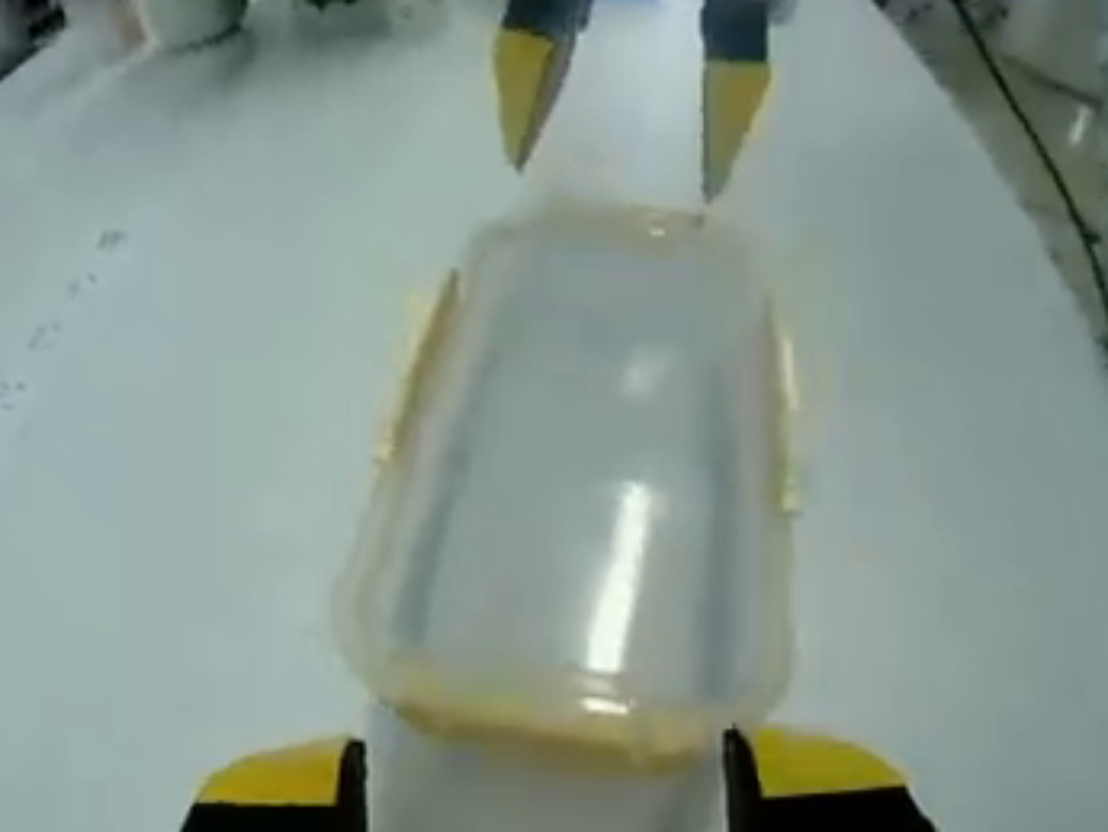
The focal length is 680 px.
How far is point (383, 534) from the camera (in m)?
0.242
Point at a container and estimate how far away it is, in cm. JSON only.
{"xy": [566, 583], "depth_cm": 23.1}
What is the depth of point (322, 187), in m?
0.382
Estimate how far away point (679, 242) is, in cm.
34.2
